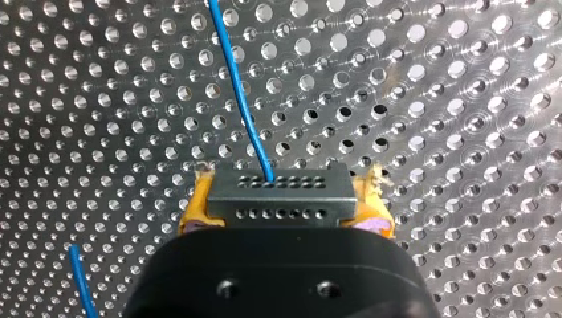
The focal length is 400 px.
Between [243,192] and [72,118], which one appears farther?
[72,118]

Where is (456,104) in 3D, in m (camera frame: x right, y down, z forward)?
(0.095, -0.032, 0.215)

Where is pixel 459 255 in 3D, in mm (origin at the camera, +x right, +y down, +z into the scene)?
(113, 57, 250)

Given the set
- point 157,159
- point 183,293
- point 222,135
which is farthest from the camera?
point 157,159

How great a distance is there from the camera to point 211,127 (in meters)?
0.258

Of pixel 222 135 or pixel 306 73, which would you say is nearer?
pixel 306 73

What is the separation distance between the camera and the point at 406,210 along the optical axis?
0.808 ft

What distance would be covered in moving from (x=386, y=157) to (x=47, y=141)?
0.245 meters

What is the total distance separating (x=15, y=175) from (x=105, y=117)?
0.111 meters

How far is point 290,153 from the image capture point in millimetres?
251

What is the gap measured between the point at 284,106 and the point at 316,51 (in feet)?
0.124

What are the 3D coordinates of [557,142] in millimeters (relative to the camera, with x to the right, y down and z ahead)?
(146, -11, 210)

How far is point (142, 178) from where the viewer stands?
289mm

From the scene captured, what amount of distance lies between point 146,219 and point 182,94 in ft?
0.350

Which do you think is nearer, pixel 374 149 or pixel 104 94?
pixel 374 149

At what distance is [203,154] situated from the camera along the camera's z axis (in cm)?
27.0

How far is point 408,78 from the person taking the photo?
0.708 feet

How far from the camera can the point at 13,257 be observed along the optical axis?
0.364 meters

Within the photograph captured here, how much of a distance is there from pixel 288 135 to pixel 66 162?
17.6 centimetres

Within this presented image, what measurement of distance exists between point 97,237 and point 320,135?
0.682ft

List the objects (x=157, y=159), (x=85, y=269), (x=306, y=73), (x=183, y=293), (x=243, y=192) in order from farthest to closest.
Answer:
(x=85, y=269) > (x=157, y=159) > (x=306, y=73) > (x=243, y=192) > (x=183, y=293)

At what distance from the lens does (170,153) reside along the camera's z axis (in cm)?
27.7

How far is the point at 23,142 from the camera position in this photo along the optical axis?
1.000ft
